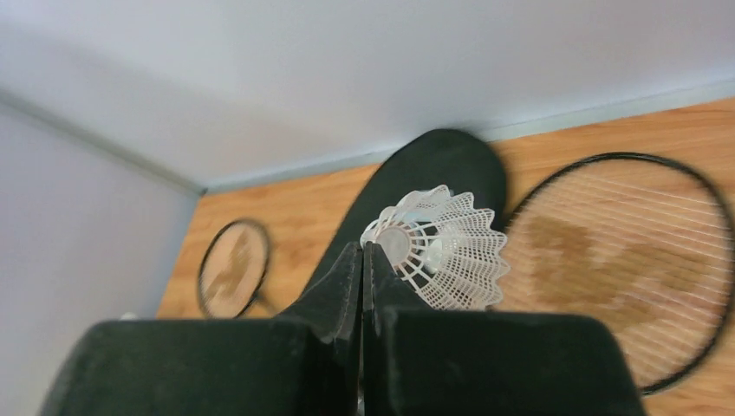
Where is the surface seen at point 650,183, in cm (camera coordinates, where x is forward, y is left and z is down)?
(35.9, -27.9, -2.2)

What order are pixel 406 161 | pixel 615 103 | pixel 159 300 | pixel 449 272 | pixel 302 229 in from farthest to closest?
pixel 159 300, pixel 302 229, pixel 406 161, pixel 615 103, pixel 449 272

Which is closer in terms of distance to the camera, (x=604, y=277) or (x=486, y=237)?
(x=486, y=237)

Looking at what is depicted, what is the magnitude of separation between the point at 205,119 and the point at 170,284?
1.431 feet

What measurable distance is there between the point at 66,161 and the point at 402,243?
90.8 cm

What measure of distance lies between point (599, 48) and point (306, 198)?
487mm

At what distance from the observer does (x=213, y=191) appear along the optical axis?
0.931 metres

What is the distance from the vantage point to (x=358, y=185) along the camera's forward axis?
61.4cm

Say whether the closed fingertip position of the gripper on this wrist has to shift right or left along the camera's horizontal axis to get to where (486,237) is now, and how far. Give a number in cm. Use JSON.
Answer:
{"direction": "right", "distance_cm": 6.1}

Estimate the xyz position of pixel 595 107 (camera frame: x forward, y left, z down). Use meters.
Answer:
(0.428, -0.270, -0.115)

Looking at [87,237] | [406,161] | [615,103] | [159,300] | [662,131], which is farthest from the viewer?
[159,300]

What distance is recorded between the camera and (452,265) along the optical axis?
0.524ft

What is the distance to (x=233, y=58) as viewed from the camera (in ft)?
1.611

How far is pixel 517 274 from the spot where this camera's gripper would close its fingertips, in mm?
306

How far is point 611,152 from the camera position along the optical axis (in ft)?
1.291

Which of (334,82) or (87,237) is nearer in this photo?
(334,82)

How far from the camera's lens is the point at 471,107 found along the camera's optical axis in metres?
0.479

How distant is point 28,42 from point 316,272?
0.558 m

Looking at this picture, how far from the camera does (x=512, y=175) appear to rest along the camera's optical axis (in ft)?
1.488

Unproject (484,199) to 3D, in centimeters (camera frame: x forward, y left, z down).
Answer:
(44.3, -14.4, -0.7)

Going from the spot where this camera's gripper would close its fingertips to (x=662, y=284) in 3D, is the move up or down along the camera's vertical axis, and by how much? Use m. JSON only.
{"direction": "down", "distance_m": 0.050}

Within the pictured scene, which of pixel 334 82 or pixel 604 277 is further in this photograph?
pixel 334 82

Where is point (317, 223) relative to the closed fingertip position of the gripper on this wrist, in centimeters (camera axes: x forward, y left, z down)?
(48.9, 7.3, 1.2)

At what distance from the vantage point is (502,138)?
486 millimetres

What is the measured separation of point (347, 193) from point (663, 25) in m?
0.438

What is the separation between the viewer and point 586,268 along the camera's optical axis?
0.360m
